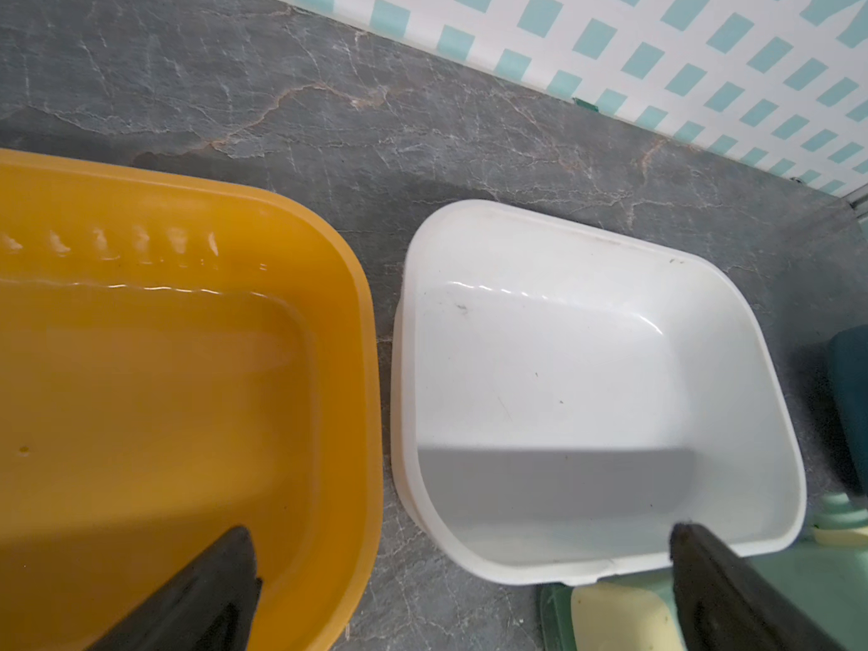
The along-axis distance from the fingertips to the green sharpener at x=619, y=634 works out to 3.4 centimetres.
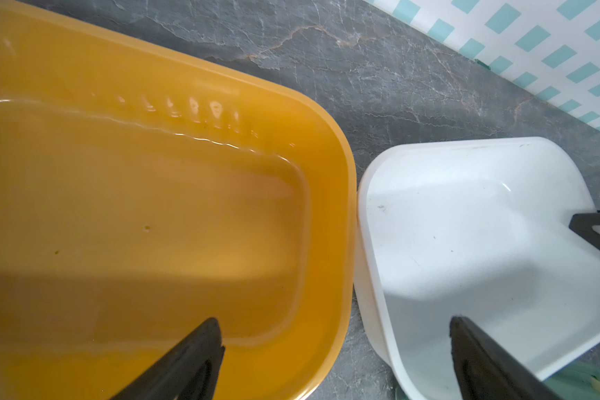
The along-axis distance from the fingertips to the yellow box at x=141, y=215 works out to 7.1 centimetres.
